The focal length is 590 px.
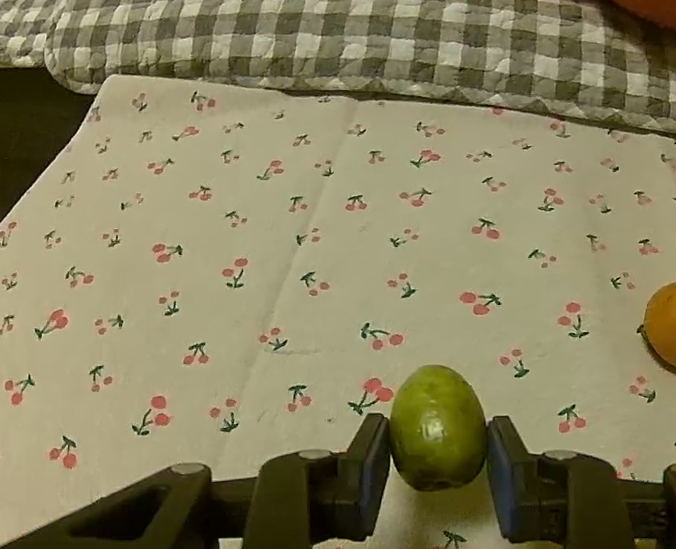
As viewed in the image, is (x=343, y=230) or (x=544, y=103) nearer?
(x=343, y=230)

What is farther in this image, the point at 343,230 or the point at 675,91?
the point at 675,91

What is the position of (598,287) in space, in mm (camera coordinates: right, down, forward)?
(118, 5, 248)

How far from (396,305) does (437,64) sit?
0.18 meters

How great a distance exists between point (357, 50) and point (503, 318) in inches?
8.20

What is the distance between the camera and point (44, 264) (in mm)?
281

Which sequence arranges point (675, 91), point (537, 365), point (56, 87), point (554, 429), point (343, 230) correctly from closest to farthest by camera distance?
point (554, 429), point (537, 365), point (343, 230), point (675, 91), point (56, 87)

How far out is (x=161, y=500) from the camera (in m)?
0.09

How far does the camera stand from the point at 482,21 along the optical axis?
0.35m

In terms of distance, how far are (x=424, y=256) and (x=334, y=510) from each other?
182mm

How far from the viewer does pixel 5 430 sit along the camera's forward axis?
21.5cm

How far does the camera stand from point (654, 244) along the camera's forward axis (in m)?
0.27

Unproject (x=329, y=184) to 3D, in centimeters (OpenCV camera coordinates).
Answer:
(-0.5, -4.8, 31.1)

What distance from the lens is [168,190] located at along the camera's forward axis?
317mm

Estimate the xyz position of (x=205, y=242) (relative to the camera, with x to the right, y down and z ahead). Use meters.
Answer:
(-0.066, -0.016, 0.285)

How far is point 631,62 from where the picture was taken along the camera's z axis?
331mm

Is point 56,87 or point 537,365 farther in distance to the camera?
point 56,87

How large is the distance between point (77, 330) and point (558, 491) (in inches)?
8.74

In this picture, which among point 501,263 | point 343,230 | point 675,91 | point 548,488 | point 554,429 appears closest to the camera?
point 548,488

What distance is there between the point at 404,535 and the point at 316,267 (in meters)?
0.13

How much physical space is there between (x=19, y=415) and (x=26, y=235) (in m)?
0.12

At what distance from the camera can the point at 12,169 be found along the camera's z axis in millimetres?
494

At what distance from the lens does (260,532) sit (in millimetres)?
79
